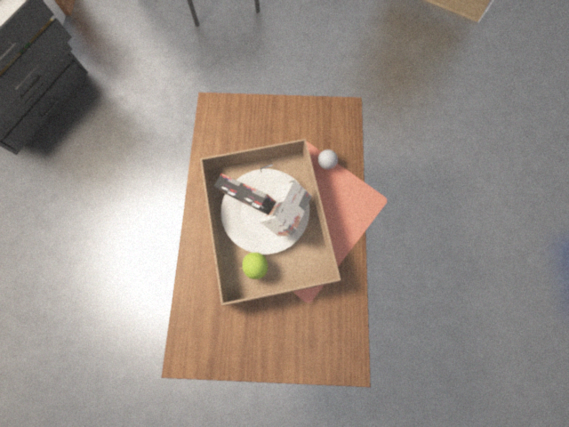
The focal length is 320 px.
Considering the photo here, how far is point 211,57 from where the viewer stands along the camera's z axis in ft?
6.263

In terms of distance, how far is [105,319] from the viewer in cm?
150.7

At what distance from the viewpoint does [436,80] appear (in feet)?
6.100

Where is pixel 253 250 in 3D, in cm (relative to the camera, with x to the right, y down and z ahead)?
(-8.3, 10.0, 88.3)

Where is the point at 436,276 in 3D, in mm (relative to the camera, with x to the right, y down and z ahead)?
(731, 301, 1556)

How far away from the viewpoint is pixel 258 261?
0.825 metres

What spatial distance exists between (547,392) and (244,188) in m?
1.619

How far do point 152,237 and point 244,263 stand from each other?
0.959m

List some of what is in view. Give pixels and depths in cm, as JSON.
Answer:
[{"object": "ball", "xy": [327, 159], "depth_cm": 92.1}, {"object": "box", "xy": [245, 194], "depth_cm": 82.5}]

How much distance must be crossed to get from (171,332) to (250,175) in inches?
18.64

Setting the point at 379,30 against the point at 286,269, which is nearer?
the point at 286,269

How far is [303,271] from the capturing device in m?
0.885

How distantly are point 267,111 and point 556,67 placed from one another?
191.4 cm

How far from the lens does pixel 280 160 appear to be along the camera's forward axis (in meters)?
0.976

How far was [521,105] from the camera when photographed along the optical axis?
71.35 inches

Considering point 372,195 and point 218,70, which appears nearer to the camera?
point 372,195

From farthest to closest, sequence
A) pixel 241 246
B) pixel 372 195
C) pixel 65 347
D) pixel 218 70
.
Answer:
pixel 218 70, pixel 65 347, pixel 372 195, pixel 241 246

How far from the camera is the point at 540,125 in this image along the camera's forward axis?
1.777 m
